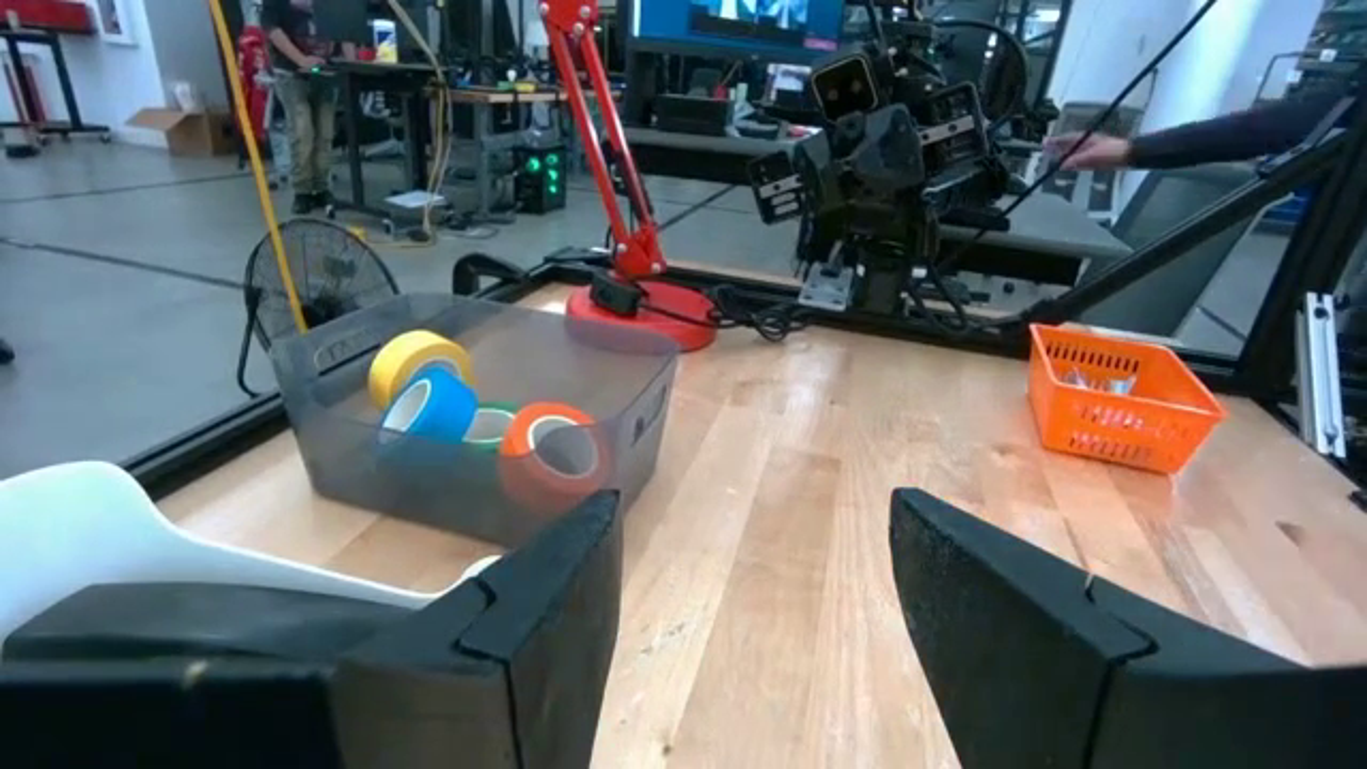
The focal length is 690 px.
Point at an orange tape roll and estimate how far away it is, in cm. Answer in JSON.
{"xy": [552, 451], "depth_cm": 32.2}
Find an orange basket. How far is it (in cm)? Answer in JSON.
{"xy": [1141, 428], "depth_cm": 48.4}
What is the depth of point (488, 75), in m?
4.284
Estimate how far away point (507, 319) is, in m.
0.454
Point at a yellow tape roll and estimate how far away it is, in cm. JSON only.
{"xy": [415, 351], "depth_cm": 42.3}
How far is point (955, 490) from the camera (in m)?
0.449
